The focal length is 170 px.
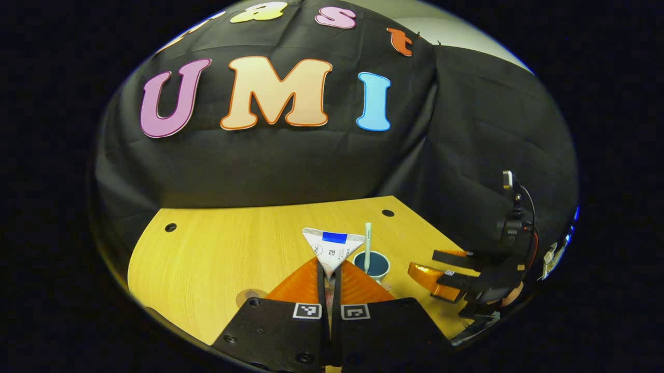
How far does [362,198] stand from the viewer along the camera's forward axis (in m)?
0.767

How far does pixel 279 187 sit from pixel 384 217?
0.431 metres

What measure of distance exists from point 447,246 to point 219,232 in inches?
31.73

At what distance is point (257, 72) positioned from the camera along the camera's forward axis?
13.61 inches

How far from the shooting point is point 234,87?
34.2 centimetres

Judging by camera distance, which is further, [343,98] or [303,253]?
[343,98]

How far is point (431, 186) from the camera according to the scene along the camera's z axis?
2.457ft

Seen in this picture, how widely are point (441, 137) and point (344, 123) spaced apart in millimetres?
509

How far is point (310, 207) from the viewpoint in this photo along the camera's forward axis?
64.6cm

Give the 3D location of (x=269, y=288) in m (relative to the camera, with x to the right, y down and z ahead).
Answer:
(-0.139, 0.250, 0.289)

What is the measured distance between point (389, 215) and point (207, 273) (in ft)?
2.249

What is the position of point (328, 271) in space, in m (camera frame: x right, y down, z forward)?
(-0.003, 0.070, 0.111)

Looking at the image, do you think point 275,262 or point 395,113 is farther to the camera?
point 395,113

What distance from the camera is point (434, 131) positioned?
0.684 metres

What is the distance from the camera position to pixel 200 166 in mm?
413

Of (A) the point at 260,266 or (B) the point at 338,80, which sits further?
(B) the point at 338,80

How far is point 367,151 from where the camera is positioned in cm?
64.6

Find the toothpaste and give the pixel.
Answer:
(332,248)
